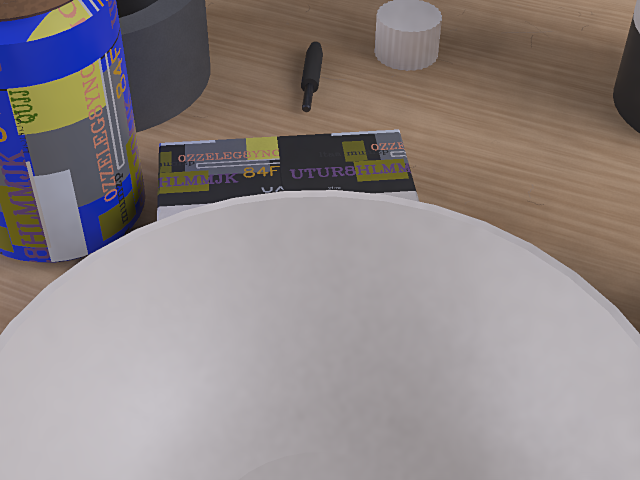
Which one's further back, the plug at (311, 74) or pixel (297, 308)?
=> The plug at (311, 74) is farther.
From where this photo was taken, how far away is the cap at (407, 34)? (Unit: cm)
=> Roughly 43.3 centimeters from the viewpoint.
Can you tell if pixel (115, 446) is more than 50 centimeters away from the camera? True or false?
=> False
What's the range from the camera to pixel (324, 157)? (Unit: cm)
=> 35.2 centimeters, roughly.
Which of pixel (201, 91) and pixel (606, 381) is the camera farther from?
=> Pixel (201, 91) sits farther back.
